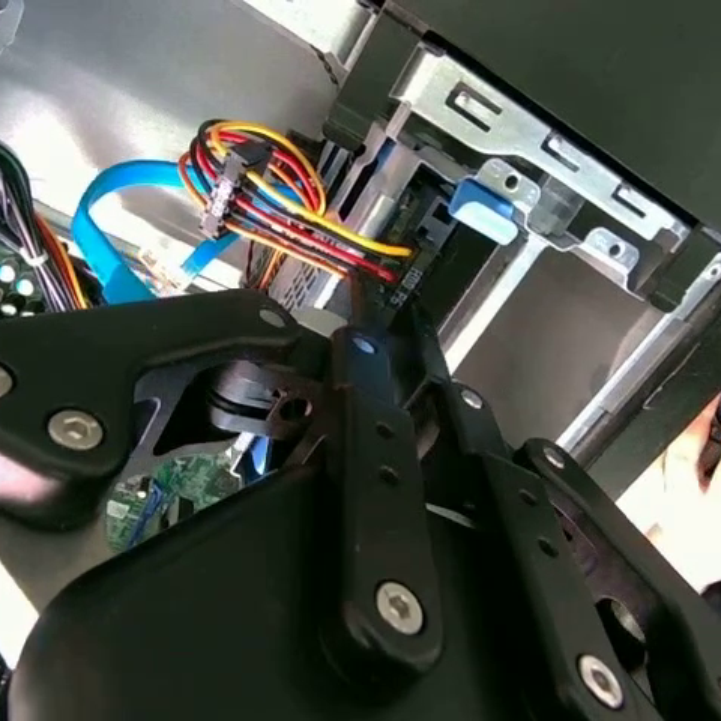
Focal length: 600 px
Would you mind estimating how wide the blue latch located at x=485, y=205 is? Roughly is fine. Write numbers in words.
one centimetre

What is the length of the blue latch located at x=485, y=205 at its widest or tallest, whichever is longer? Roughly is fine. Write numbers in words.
two centimetres

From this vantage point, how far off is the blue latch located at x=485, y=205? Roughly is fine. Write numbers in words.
fourteen centimetres

